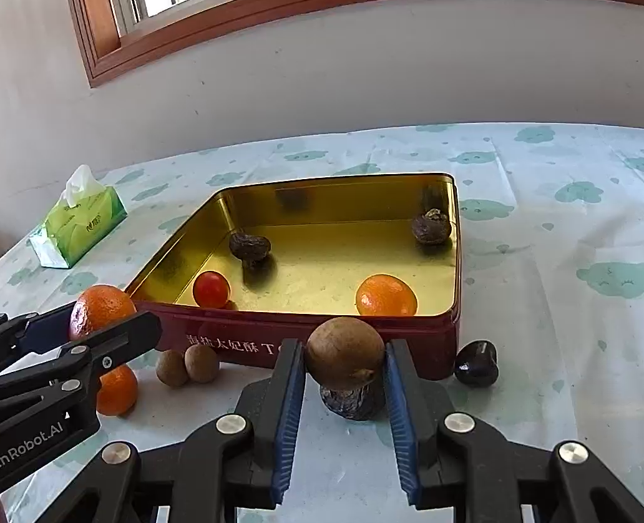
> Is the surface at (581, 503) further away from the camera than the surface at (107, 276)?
no
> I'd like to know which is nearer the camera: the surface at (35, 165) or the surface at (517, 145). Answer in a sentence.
The surface at (35, 165) and the surface at (517, 145) differ in depth, and the closer of them is the surface at (517, 145).
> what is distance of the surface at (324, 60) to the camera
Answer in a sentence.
The z-distance from the camera to the surface at (324, 60) is 664 mm.
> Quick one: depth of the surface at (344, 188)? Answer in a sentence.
The distance between the lens and the surface at (344, 188) is 353 mm.
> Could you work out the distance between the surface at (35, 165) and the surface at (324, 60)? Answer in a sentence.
Going straight from the surface at (35, 165) to the surface at (324, 60) covers 1158 mm.
